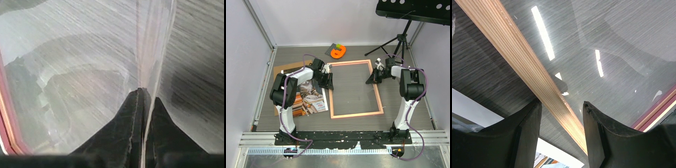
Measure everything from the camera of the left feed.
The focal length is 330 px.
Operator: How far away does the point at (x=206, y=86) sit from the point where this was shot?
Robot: 125 mm
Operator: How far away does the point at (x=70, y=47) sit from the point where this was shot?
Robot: 209 mm
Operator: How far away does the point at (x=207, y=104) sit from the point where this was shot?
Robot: 129 mm
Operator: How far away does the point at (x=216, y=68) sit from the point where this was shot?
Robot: 117 mm
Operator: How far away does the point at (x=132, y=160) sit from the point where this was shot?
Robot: 78 mm
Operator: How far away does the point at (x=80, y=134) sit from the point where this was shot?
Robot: 256 mm
